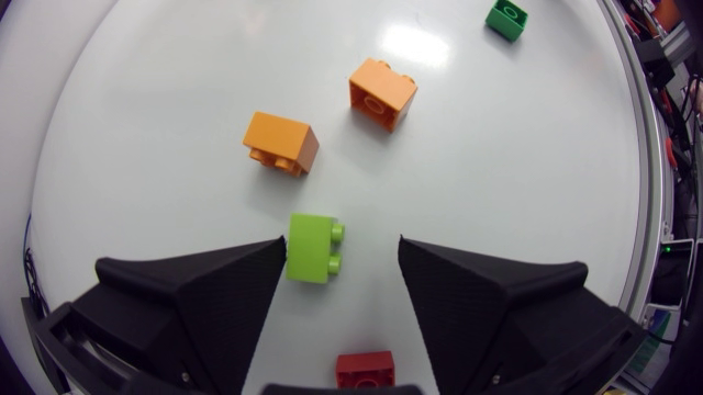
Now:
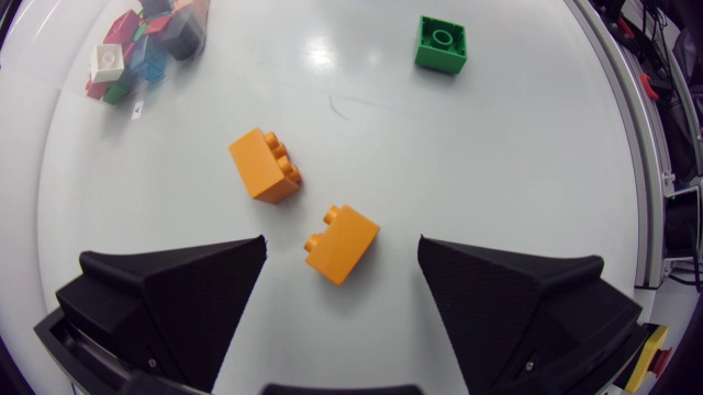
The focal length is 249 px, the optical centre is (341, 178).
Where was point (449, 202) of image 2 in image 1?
[485, 112]
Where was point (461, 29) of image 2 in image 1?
[526, 14]
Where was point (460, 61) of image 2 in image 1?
[519, 31]
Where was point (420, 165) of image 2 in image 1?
[469, 77]
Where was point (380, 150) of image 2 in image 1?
[443, 56]
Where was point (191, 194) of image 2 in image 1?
[277, 32]
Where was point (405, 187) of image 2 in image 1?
[454, 85]
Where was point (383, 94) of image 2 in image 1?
[456, 28]
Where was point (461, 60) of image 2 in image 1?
[519, 30]
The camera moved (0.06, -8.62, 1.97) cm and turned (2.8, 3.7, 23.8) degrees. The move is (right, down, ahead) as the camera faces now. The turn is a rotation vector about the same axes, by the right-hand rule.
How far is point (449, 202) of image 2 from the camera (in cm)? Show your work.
Same point in image 1: (485, 112)
Lens distortion: too large to triangulate
Depth ≈ 13.4 cm
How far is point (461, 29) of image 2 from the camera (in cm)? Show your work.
Same point in image 1: (526, 14)
Lens distortion: too large to triangulate
Depth ≈ 13.2 cm
